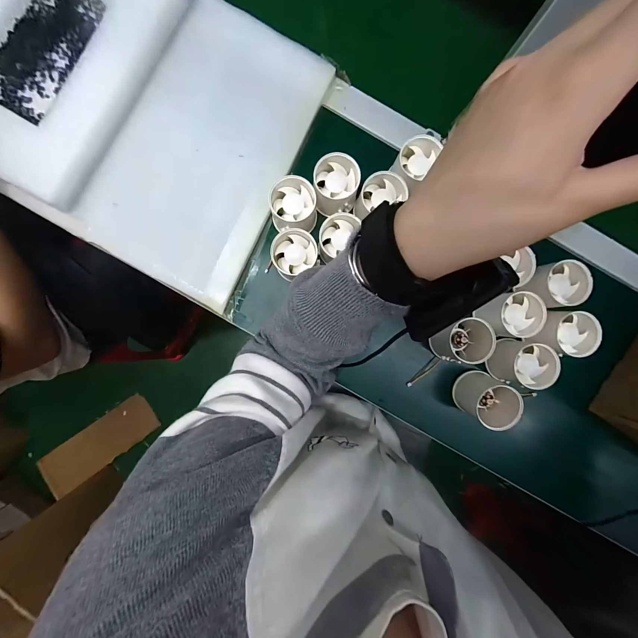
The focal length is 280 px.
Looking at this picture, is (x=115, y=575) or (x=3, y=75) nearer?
(x=115, y=575)

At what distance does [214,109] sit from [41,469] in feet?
4.650

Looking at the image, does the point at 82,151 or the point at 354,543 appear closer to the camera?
the point at 354,543

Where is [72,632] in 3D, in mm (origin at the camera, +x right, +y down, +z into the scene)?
(-105, 133, 118)

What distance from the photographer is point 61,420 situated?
1.052 m

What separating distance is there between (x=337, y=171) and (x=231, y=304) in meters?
0.202

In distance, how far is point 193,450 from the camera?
18.6 centimetres

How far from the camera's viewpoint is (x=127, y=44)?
1.021 ft

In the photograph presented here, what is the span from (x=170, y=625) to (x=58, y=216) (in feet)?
1.332

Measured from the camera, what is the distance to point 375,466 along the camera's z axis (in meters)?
0.288

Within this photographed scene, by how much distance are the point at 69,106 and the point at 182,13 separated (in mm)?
171

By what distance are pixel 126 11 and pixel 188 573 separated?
20.66 inches

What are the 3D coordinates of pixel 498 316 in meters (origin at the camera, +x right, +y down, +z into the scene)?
(0.199, -0.002, 0.307)

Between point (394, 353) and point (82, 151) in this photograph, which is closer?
point (82, 151)

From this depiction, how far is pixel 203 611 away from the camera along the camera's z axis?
0.134 m

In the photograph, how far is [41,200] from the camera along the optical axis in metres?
0.317

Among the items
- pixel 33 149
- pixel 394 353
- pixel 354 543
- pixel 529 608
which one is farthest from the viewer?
pixel 394 353

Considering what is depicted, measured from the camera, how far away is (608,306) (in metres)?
0.367

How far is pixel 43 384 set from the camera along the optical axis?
99.4 cm

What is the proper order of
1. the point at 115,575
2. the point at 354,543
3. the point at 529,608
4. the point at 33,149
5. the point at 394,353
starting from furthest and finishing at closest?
the point at 394,353
the point at 33,149
the point at 529,608
the point at 354,543
the point at 115,575

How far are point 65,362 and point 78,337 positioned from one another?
59 millimetres

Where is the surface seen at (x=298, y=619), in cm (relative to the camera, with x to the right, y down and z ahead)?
(-1.1, 16.3, 15.0)

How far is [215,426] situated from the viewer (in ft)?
0.682
